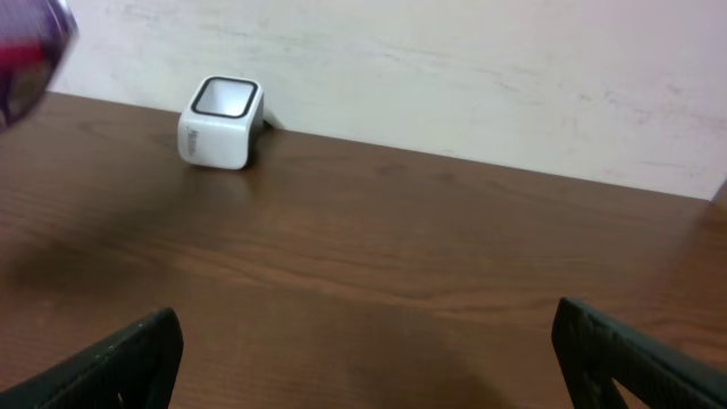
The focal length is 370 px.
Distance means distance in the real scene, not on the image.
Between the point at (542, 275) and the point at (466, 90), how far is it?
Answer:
303 millimetres.
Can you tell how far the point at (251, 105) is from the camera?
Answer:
482 millimetres.
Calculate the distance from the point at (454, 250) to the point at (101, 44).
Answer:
612 millimetres.
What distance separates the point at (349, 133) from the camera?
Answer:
610 millimetres.
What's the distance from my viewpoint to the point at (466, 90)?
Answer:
558 millimetres.
